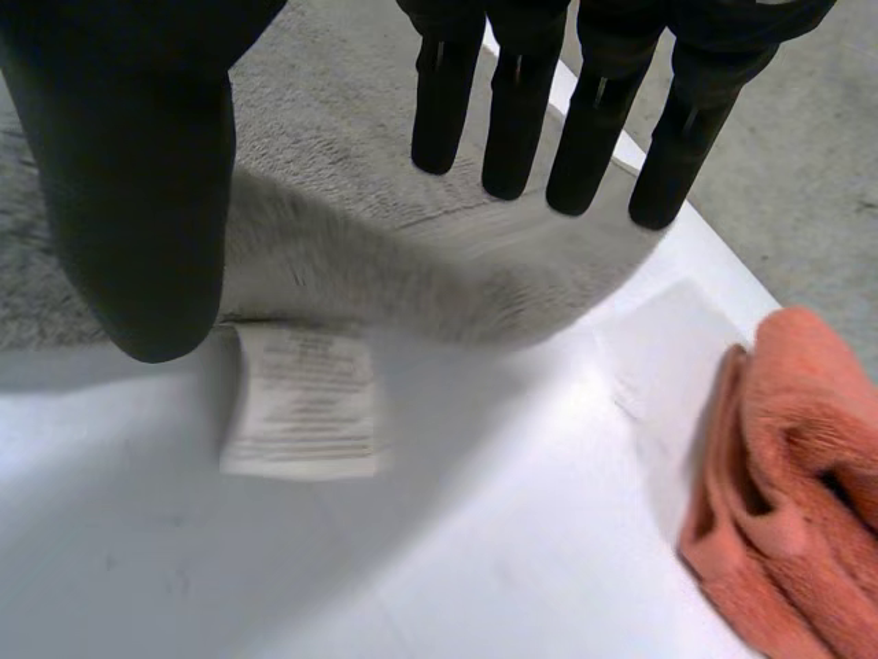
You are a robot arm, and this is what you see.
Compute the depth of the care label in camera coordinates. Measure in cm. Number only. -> 15.6
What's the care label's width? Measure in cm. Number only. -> 4.2
